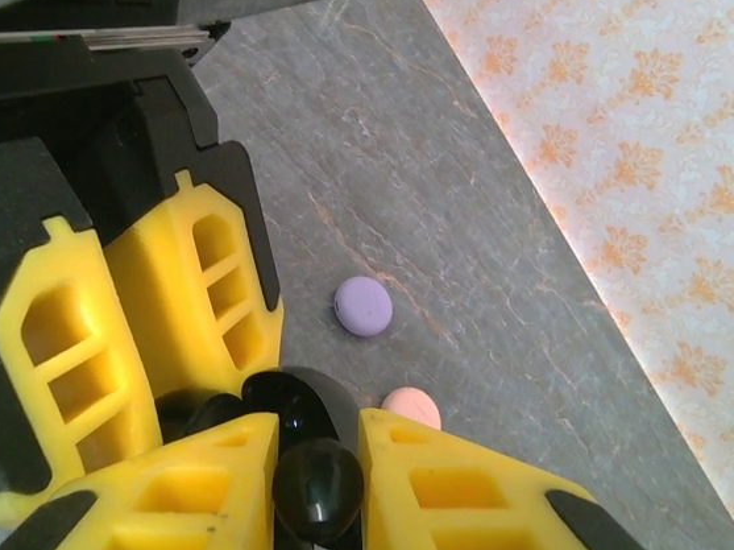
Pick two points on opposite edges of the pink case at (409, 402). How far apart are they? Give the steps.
Physical size ≈ 4.3 cm
Edge pixels: (388, 394), (438, 413)
Apparent size = √((438 − 388)² + (413 − 394)²) = 53 px
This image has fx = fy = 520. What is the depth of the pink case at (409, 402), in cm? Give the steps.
Depth = focal length × physical size / apparent size = 520 × 4.3 / 53 = 42.2 cm
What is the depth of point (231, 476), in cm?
6.8
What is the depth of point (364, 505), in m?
0.085
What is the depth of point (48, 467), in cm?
7.1
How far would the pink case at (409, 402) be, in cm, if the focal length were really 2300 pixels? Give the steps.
Depth = focal length × physical size / apparent size = 2300 × 4.3 / 53 = 186.6 cm
